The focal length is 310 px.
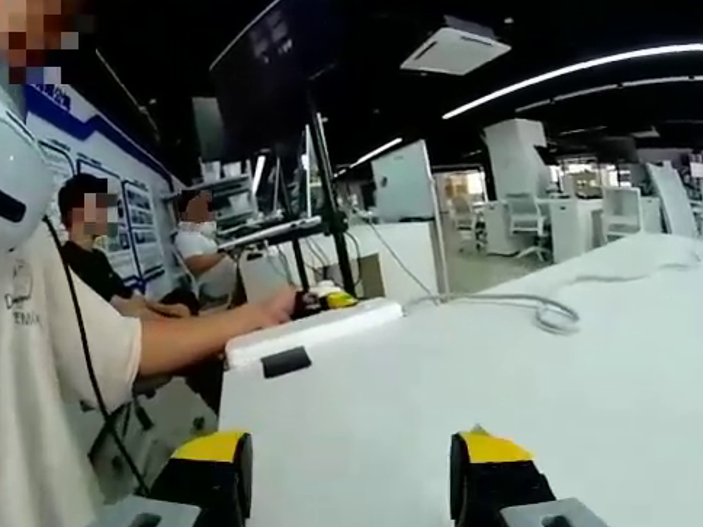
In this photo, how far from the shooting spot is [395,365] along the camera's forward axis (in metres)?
0.263

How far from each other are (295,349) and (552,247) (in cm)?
375.1

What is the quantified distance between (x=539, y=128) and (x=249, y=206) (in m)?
5.647

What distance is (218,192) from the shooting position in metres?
4.372

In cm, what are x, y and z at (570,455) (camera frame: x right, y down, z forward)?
(12.2, 10.1, 11.1)

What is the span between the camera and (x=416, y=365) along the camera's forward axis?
0.834ft

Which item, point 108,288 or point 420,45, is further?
point 420,45

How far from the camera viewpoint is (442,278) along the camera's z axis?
7.447ft

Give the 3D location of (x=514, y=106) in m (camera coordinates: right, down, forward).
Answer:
(2.968, -2.987, 4.533)

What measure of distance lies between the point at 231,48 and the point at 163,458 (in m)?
1.759

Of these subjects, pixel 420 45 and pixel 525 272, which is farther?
pixel 525 272

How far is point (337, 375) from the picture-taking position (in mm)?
263

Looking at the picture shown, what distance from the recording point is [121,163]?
2.552 meters

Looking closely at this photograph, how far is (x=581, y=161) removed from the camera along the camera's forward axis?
4.324 meters

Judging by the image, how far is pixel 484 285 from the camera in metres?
2.813

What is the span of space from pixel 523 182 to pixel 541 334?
599.9cm

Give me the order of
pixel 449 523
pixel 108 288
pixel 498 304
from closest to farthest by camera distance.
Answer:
pixel 449 523 < pixel 498 304 < pixel 108 288

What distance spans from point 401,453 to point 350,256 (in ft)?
5.563

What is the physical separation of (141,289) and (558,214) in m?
4.616

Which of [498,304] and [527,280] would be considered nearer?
[498,304]

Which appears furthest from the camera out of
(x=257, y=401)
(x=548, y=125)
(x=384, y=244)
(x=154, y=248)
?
(x=548, y=125)

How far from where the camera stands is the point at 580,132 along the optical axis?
4.172 m

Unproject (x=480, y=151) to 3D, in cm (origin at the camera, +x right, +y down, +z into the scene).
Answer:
(236.7, -213.8, 509.3)
